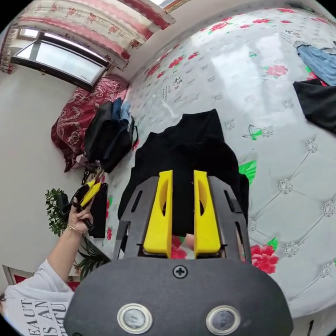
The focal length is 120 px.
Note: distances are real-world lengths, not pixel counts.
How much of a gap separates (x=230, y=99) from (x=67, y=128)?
161.1 centimetres

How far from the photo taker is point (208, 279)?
0.038 meters

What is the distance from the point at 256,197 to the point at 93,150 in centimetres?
90.0

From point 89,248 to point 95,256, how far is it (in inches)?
5.85

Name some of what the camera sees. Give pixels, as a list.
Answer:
- black sweater [193,145]

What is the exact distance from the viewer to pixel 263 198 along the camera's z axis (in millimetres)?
237

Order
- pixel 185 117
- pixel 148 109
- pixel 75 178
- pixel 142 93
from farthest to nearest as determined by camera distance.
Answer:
pixel 75 178, pixel 142 93, pixel 148 109, pixel 185 117

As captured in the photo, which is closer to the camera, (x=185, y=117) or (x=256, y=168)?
(x=256, y=168)

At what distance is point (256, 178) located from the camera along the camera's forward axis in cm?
26.4

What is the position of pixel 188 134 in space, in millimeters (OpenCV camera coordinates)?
(78, -133, 473)

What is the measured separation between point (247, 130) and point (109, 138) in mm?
766

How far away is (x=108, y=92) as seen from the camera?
1.484m

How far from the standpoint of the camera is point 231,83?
404 mm

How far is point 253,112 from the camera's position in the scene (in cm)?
31.3

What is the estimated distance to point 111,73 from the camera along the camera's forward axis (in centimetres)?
154.3

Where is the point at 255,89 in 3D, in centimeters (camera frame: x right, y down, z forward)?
(30.3, -28.0, 32.3)

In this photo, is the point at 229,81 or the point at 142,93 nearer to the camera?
the point at 229,81

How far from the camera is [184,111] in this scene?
0.554 meters
